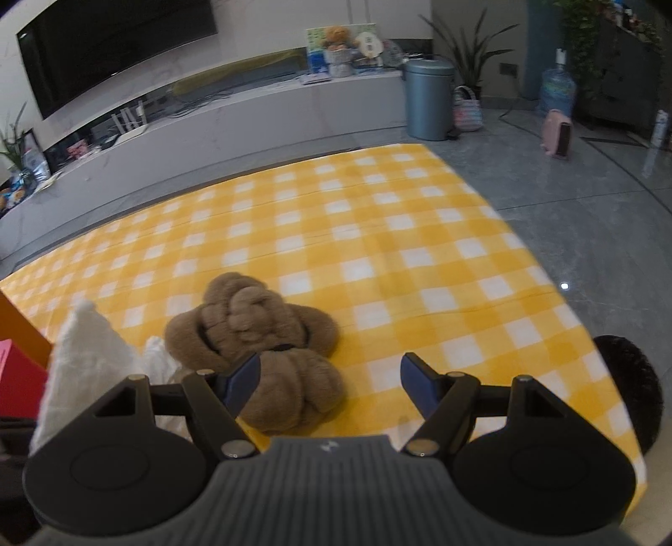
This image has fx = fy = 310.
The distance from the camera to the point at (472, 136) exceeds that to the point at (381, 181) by 0.970 meters.
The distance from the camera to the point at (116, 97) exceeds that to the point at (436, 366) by 0.982 meters.
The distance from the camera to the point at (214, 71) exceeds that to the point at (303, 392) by 1.113 meters.
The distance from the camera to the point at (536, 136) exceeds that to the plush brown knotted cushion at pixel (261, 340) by 1.156 meters.
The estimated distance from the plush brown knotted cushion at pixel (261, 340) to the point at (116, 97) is 1.852 meters.
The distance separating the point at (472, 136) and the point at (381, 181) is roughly 1.312 meters.
